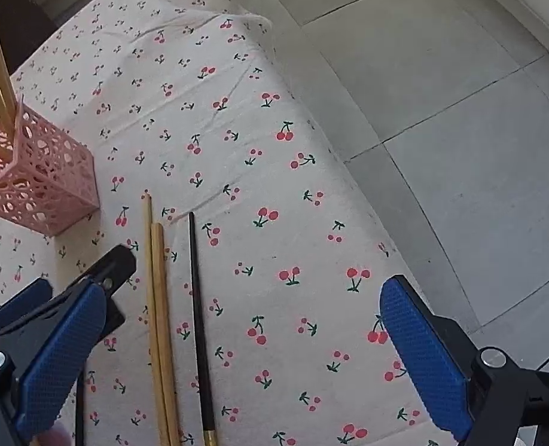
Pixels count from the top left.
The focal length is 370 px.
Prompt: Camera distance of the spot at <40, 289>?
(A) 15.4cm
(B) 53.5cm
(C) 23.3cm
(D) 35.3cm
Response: C

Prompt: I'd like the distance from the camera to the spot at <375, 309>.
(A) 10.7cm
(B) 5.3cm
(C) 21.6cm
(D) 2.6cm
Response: C

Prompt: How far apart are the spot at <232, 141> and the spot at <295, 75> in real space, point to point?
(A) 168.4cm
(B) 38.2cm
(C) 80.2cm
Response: B

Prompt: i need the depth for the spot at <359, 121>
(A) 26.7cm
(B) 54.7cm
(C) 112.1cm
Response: B

